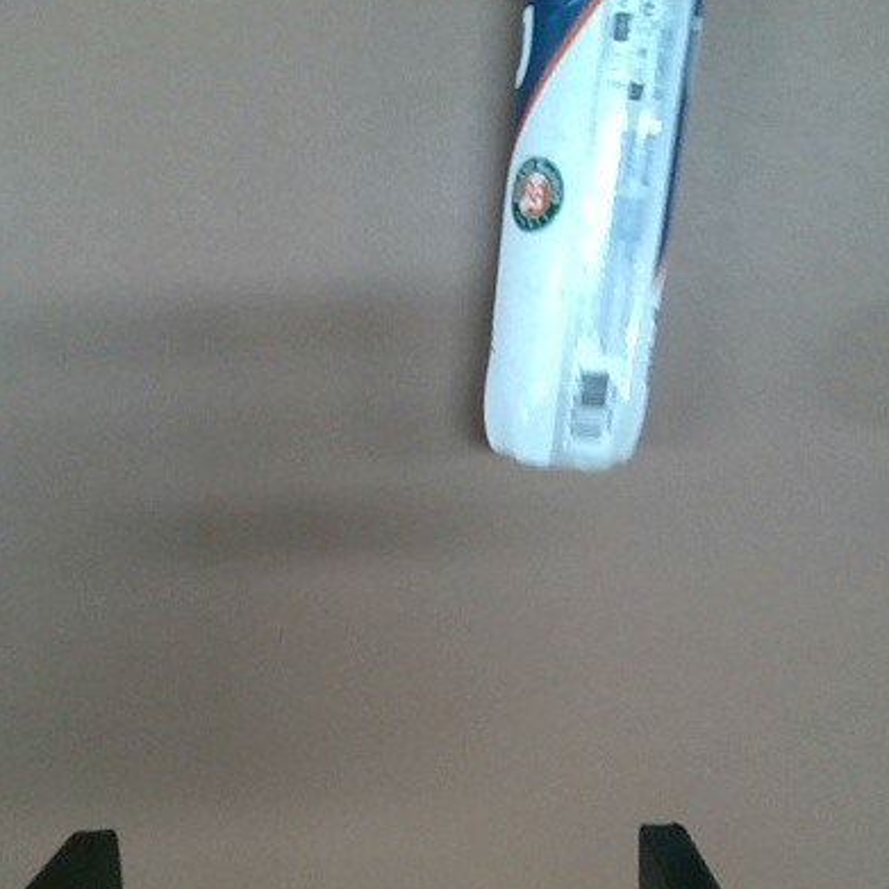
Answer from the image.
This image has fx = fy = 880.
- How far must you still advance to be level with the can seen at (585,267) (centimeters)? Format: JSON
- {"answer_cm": 21.6}
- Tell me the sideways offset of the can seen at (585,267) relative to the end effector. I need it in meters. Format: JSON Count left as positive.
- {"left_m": -0.073}
